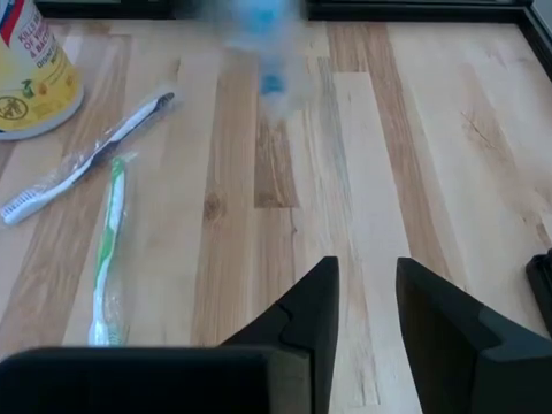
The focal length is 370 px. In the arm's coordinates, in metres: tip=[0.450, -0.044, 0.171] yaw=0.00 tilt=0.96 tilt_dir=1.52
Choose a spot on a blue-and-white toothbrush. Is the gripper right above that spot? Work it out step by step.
Blue-and-white toothbrush: pixel (29, 201)
Where the gripper would land: (329, 383)
Gap right in the image ≈ -0.252 m
Gap up in the image ≈ 0.132 m
Image right, in the arm's axes = (cos(yaw), sin(yaw)) = (cos(0.00), sin(0.00)) = (1.000, 0.000)
Image up, in the arm's axes = (-sin(yaw), cos(yaw)) = (0.000, 1.000)
Move = gap right × image right + gap up × image up = -0.252 × (1.000, 0.000) + 0.132 × (0.000, 1.000) = (-0.252, 0.132) m
Goal = tip + move = (0.450, -0.044) + (-0.252, 0.132) = (0.198, 0.088) m
Distance to move = √((-0.252)² + 0.132²) = 0.284 m
Lined up (within 0.02 m)? 0.284 ≥ 0.02, so no
